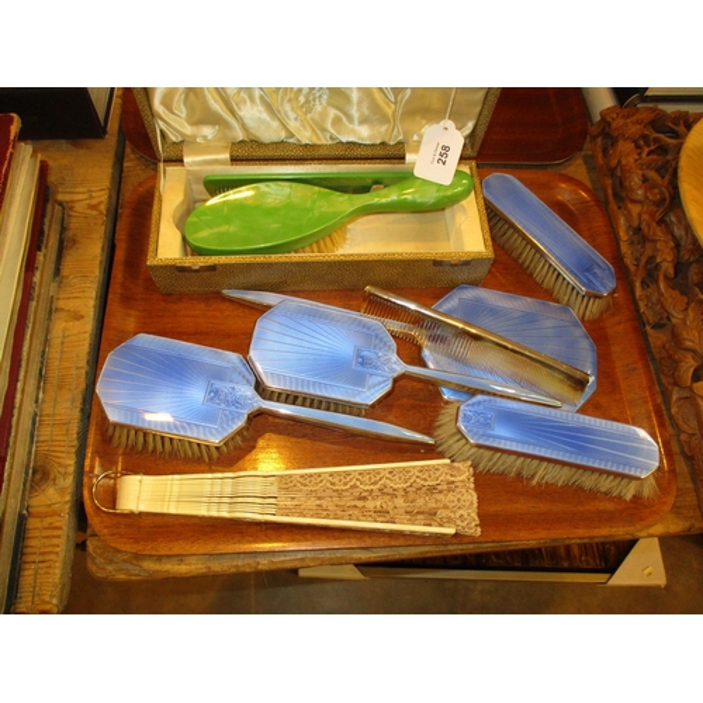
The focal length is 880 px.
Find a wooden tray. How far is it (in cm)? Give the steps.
Pixel: (400, 407)
Edge pixels: (92, 415), (661, 411)
Size in the image = sqrt((661 - 92)**2 + (415 - 411)**2) = 569 px
Physical size ~ 41.6 cm
Distance = focal length * physical size / size in the image = 880 * 41.6 / 569 = 64.3 cm
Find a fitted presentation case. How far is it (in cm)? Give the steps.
Pixel: (325, 162)
Edge pixels: (159, 168), (482, 198)
Size in the image = sqrt((482 - 159)**2 + (198 - 168)**2) = 324 px
Physical size ~ 25.3 cm
Distance = focal length * physical size / size in the image = 880 * 25.3 / 324 = 68.7 cm
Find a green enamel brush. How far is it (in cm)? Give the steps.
Pixel: (302, 213)
Edge pixels: (184, 232), (471, 187)
Size in the image = sqrt((471 - 184)**2 + (232 - 187)**2) = 291 px
Physical size ~ 21.9 cm
Distance = focal length * physical size / size in the image = 880 * 21.9 / 291 = 66.2 cm
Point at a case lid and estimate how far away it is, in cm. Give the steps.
Pixel: (308, 121)
Edge pixels: (145, 121), (488, 118)
Size in the image = sqrt((488 - 145)**2 + (121 - 118)**2) = 343 px
Physical size ~ 26.8 cm
Distance = focal length * physical size / size in the image = 880 * 26.8 / 343 = 68.8 cm
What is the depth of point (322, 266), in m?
0.654
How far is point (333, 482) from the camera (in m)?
0.610
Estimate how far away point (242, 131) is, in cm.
69.4
